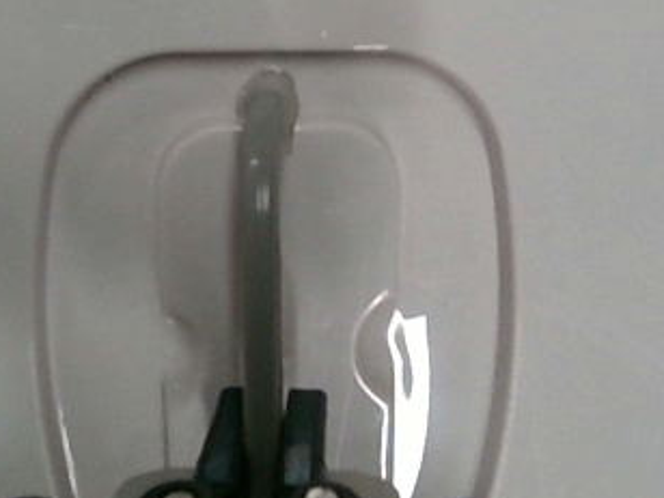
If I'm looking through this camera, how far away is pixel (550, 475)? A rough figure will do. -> About 10 in.
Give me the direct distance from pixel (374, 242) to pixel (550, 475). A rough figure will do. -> About 4 in.
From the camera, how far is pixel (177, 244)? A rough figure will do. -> About 7 in.
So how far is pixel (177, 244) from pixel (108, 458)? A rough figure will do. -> About 2 in.
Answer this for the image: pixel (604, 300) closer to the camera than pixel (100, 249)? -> No.
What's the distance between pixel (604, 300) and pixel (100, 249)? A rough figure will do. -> About 5 in.
